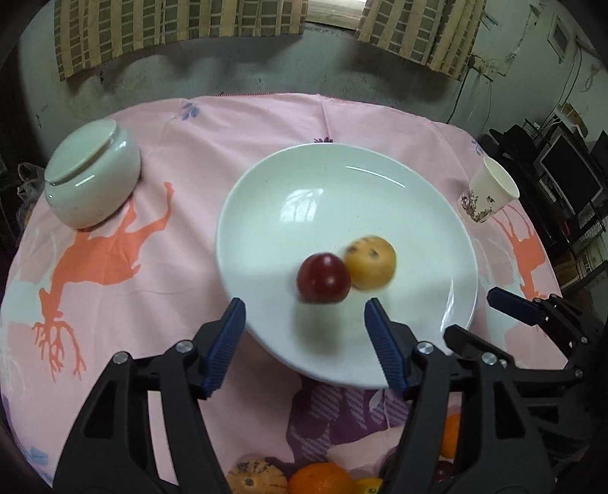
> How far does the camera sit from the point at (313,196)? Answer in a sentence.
Its depth is about 24.3 cm.
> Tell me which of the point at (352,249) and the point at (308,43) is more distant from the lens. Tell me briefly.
The point at (308,43), by depth.
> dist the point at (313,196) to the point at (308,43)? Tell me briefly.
Estimated: 71.0 cm.
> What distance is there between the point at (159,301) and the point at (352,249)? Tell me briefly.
Straight line: 16.7 cm.
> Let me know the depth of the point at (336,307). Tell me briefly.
About 18.4 cm.
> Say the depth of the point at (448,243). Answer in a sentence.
The camera is 22.8 cm from the point at (448,243).
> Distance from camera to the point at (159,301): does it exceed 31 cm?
Nope.
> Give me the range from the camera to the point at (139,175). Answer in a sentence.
The point at (139,175) sits about 23.2 cm away.
